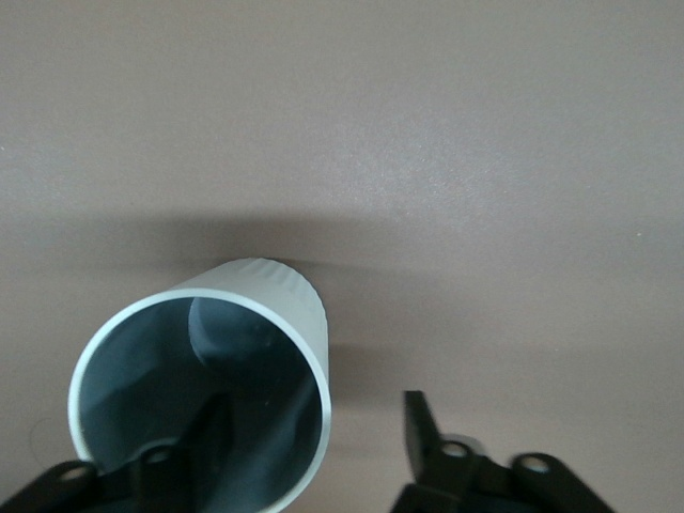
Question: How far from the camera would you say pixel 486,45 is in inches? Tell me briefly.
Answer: Roughly 8.0 in.

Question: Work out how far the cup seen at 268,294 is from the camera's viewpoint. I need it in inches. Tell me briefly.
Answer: It's roughly 6.2 in from the lens.

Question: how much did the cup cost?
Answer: Can't tell from the photo

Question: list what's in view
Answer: A white cup, black gripper fingers, a plain beige-grey surface

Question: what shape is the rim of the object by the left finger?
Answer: Round, a circular rim

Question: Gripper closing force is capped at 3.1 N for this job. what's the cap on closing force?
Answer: 3.1 N

